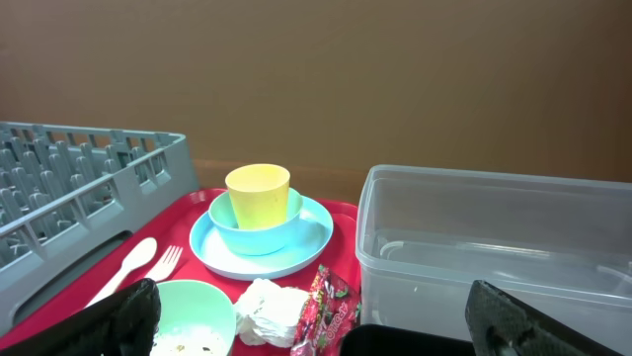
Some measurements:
With respect to the TCP, which is closer, the pale-blue plate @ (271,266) or the white fork?
Answer:
The pale-blue plate.
Test item: indicate whether the yellow cup is located left or right of the gripper.
Answer:
Left.
